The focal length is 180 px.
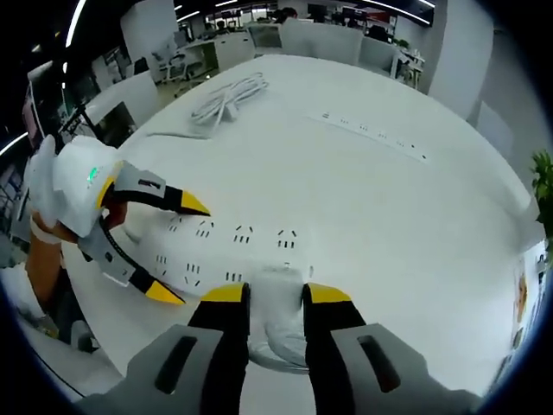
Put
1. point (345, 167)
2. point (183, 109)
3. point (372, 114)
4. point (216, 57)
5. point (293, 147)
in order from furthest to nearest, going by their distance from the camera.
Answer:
point (216, 57) > point (183, 109) > point (372, 114) > point (293, 147) > point (345, 167)

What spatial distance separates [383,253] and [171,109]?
60.3 centimetres

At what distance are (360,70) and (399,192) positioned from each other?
68.6 cm

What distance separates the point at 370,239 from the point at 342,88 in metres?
0.453

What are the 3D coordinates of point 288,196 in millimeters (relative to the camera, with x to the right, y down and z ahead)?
(16, -13, 235)

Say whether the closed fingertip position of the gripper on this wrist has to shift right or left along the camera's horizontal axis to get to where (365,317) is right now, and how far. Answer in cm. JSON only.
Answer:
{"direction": "right", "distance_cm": 8.4}

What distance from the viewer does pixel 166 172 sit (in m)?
0.276

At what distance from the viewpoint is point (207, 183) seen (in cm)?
25.5

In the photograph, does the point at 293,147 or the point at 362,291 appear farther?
the point at 293,147

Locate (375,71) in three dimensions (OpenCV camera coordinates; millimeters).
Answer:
(876, -1194, 1096)

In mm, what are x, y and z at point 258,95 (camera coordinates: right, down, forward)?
(-43, -282, 401)

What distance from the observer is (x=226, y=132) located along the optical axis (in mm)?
318

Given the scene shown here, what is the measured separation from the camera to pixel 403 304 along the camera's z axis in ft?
0.495

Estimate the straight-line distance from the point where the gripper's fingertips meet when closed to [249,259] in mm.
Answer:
53

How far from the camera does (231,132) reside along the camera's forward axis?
0.318 m

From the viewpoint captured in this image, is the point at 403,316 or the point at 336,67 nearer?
the point at 403,316

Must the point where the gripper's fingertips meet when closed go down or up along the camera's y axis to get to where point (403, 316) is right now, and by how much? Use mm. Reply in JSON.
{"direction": "down", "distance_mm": 71}

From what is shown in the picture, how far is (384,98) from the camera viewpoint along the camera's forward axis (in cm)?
40.7

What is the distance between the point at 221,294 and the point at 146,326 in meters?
0.176

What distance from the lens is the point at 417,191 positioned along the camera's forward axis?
22.9 cm

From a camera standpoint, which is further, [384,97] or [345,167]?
[384,97]

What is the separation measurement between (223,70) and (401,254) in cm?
311.3

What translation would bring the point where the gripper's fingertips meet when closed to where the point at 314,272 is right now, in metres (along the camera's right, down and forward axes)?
(0.029, 0.015, 0.056)

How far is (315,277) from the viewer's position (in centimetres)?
18.0

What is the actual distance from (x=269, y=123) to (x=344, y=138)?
0.144 metres

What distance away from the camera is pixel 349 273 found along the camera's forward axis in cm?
17.9

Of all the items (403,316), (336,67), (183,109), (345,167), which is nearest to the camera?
(403,316)
